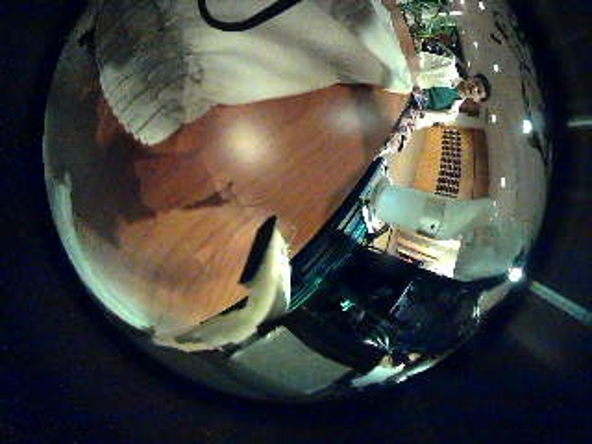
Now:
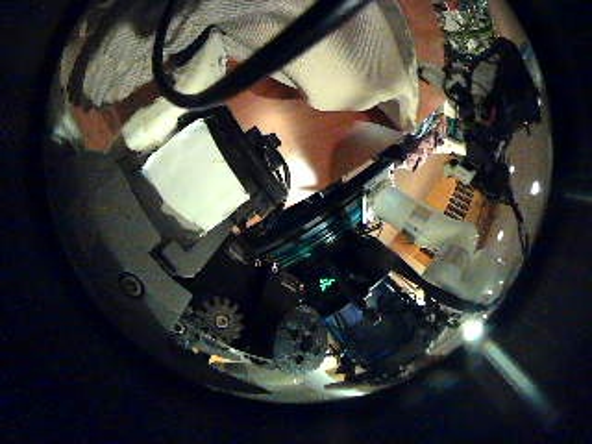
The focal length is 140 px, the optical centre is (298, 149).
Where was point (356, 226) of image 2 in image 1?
[362, 239]
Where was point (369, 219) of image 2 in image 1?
[374, 226]
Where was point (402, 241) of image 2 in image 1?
hidden
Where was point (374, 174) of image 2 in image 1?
[370, 178]
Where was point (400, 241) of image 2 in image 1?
hidden
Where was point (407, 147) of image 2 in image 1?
[390, 131]
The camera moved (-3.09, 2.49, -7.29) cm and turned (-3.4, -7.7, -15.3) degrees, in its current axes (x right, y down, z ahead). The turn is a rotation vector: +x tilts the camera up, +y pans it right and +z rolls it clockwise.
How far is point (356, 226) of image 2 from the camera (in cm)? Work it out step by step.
Match in image 1: (362, 239)
Lens distortion: too large to triangulate
Depth ≈ 37.4 cm
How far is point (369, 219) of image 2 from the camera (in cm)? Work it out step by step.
Match in image 1: (374, 226)
Lens distortion: too large to triangulate
Depth ≈ 37.4 cm
